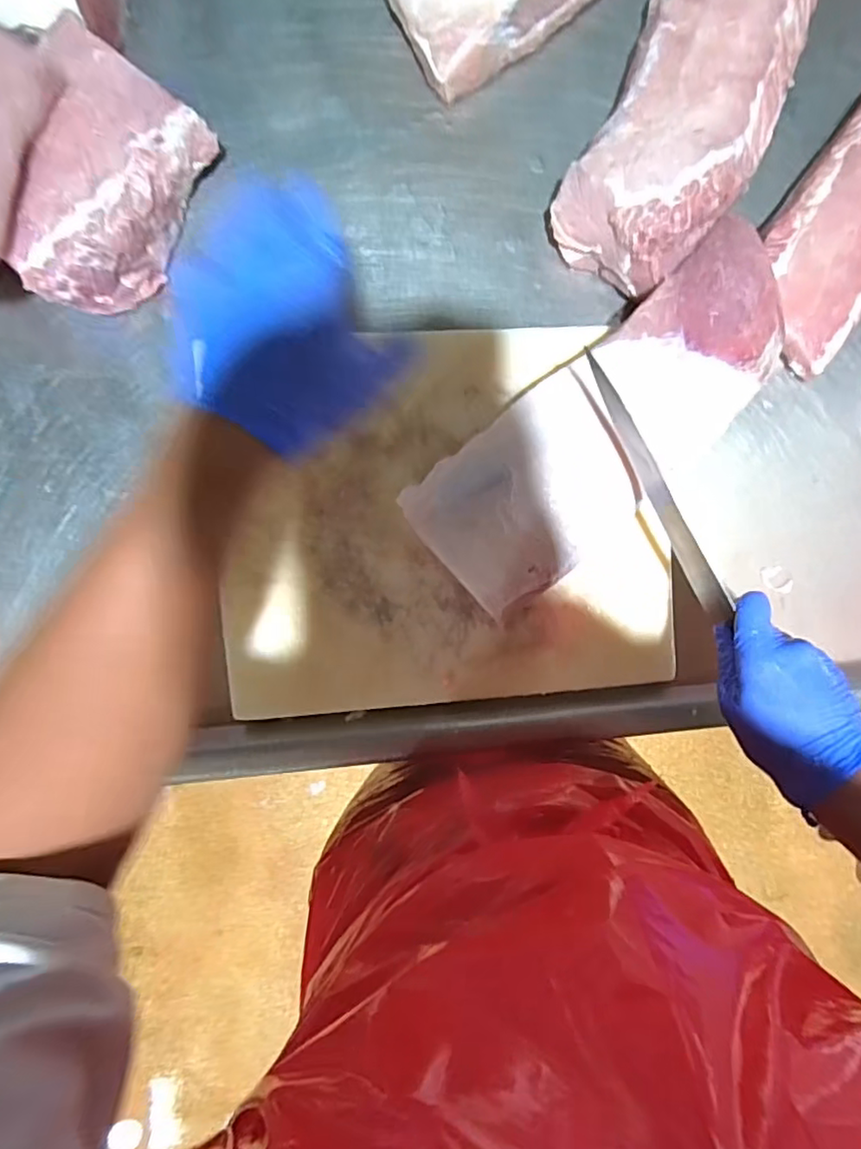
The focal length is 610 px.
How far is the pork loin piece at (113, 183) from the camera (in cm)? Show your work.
Edge pixels: (80, 19), (38, 297)
Physical span ≈ 20.8 cm
Span in the image = √((80 − 38)² + (297 − 19)²) = 281 px
Distance = focal length × physical span ÷ span in the image = 610 × 20.8 ÷ 281 = 45.2 cm
